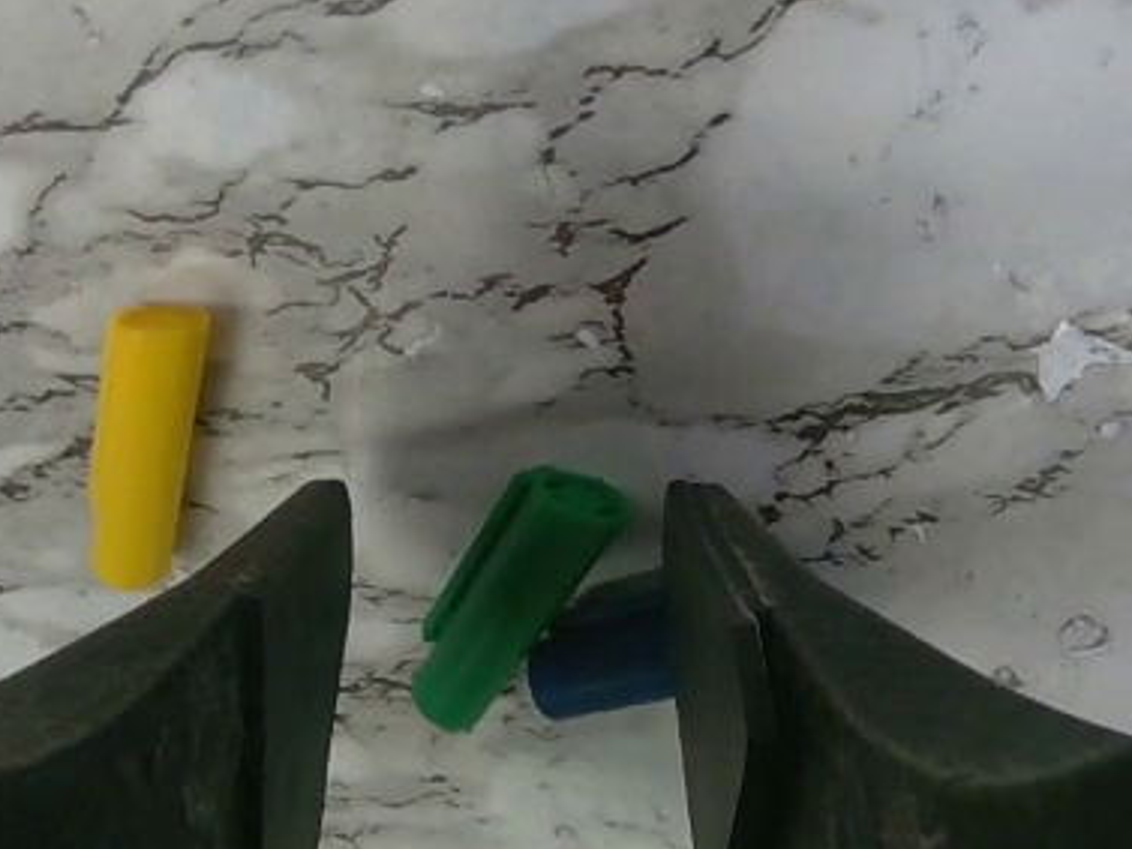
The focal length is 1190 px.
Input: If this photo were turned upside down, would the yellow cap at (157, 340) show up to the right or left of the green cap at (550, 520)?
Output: right
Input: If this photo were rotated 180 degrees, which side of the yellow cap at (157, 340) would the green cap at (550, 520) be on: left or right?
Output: left
